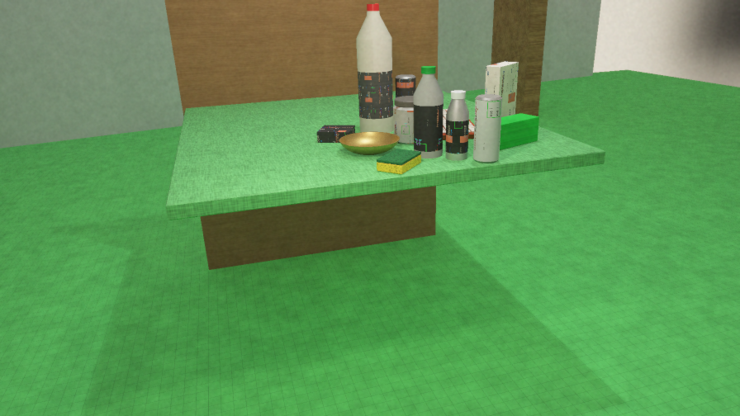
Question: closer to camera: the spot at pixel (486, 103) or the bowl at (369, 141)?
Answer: The spot at pixel (486, 103).

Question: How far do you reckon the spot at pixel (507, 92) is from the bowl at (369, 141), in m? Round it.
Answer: 0.3 meters.

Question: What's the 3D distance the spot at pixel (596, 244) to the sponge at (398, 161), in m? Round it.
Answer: 1.4 meters.

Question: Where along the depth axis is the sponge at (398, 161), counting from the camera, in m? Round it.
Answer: 1.0 meters.

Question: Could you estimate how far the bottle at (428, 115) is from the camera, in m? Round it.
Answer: 1.1 meters.

